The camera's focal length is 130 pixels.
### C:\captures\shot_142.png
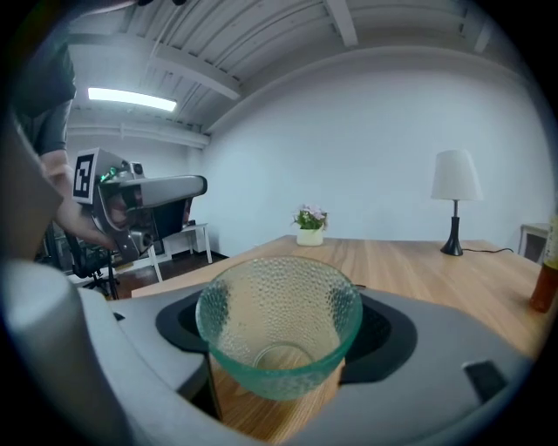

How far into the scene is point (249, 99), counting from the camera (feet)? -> 4.9
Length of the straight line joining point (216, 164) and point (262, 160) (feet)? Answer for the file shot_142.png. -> 3.7
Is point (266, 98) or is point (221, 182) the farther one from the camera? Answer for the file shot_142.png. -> point (221, 182)
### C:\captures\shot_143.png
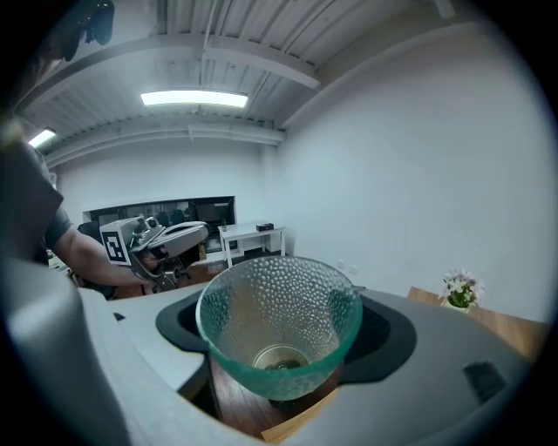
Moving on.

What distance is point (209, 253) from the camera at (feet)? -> 9.1
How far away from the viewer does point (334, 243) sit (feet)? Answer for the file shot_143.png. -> 5.2
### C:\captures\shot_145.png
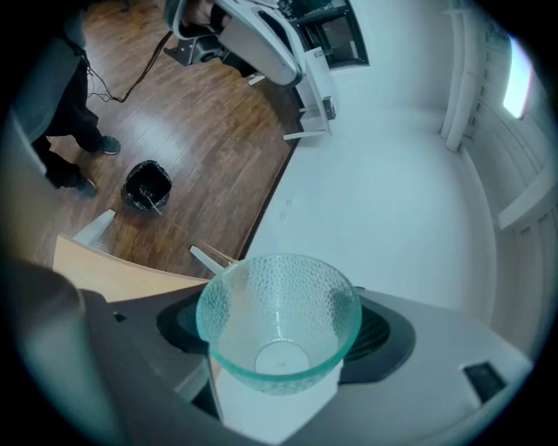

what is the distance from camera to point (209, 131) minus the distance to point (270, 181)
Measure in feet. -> -2.5
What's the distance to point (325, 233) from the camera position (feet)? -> 4.0
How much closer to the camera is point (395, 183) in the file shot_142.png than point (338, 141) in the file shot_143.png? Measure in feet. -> 1.4
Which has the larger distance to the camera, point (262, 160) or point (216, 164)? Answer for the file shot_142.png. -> point (216, 164)
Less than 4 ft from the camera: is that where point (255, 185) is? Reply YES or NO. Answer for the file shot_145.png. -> NO
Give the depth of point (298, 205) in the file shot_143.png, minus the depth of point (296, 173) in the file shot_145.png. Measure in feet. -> 1.4
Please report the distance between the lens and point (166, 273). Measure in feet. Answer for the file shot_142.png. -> 5.6
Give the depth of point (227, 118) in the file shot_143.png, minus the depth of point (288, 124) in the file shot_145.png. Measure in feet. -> 1.0
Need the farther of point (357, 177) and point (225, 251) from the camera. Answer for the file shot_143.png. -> point (225, 251)
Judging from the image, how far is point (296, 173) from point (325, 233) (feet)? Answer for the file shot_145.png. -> 3.1
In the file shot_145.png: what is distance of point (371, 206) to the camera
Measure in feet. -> 3.6
